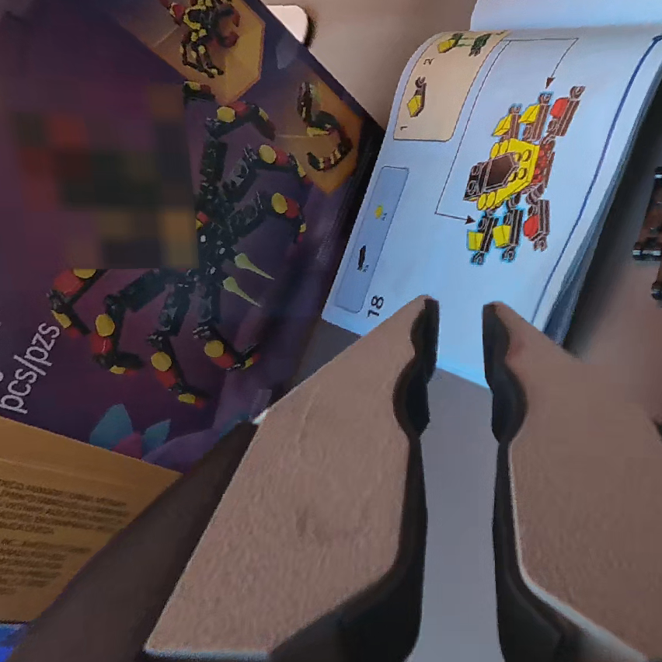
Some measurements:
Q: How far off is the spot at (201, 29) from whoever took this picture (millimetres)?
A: 204 mm
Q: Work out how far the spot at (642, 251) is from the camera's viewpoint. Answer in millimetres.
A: 157 mm
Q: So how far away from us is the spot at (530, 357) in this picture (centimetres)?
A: 10.5 cm
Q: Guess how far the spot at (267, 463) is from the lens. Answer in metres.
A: 0.091 m
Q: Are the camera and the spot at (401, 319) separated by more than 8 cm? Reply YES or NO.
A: YES
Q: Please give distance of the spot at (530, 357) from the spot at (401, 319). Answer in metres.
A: 0.027 m
